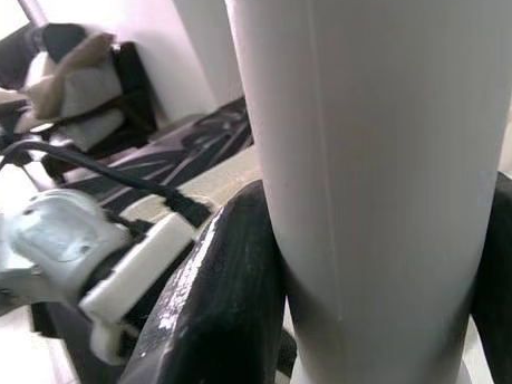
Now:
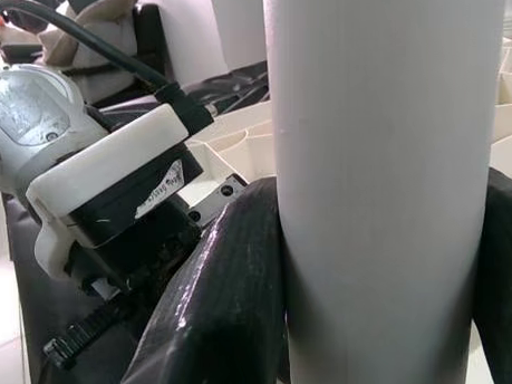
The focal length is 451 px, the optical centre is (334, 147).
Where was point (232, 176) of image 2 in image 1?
hidden
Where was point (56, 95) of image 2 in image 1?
[81, 213]
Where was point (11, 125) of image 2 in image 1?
[51, 247]
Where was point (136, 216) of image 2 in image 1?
hidden
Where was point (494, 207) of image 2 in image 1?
on the gripper
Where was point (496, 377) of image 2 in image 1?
on the gripper
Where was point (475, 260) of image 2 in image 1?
on the gripper
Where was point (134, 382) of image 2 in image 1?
on the gripper
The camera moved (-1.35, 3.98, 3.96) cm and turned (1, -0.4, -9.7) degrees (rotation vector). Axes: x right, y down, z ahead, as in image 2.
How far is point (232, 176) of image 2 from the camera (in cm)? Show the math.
Same point in image 1: hidden, so can't triangulate
Depth: about 23.3 cm
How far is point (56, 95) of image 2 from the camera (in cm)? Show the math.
Same point in image 1: (81, 213)
Lens distortion: small
Without the rotation = (81, 213) rotated by (-1, 0.4, 9.7) degrees = (77, 177)
Shift in y = 177 - 95 = 82 px
Pixels from centre = 177 - 147 = 30 px
Depth = (focal length * move down - pixels from centre * move ahead) / shift = (451 * 3.98 - 30 * 3.96) / 82 = (1794.98 - 118.8) / 82 = 1676.18 / 82 = 20.4 cm
